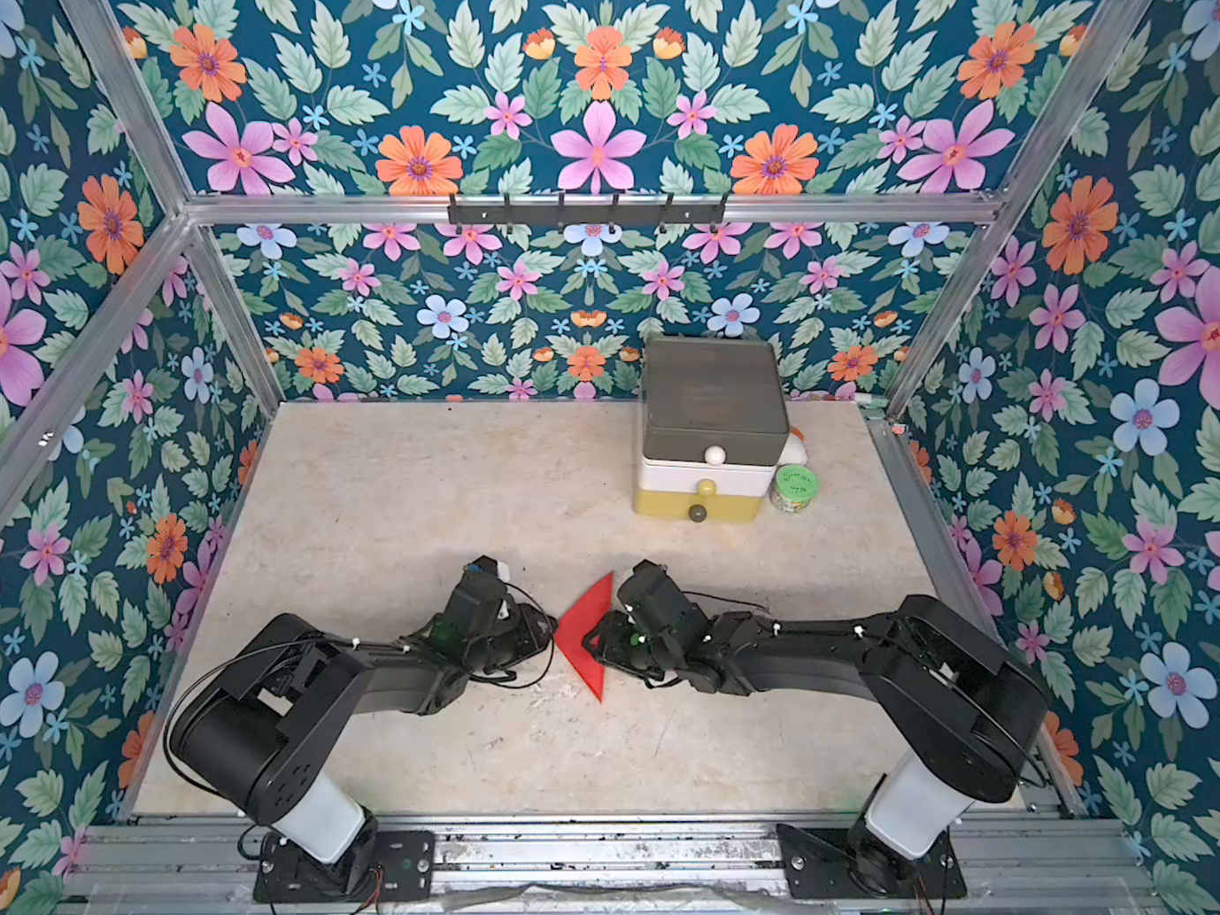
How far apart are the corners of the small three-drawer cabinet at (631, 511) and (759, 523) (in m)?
0.206
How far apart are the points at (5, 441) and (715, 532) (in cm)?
91.0
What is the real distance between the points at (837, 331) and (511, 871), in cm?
98.1
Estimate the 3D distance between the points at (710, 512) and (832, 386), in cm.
42.0
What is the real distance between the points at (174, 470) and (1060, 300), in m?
1.273
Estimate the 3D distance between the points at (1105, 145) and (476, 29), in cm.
78.3
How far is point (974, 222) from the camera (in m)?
0.963
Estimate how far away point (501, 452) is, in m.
1.151
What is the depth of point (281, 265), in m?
1.038
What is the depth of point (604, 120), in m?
0.860
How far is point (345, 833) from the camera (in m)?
0.630
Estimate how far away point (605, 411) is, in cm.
121.3
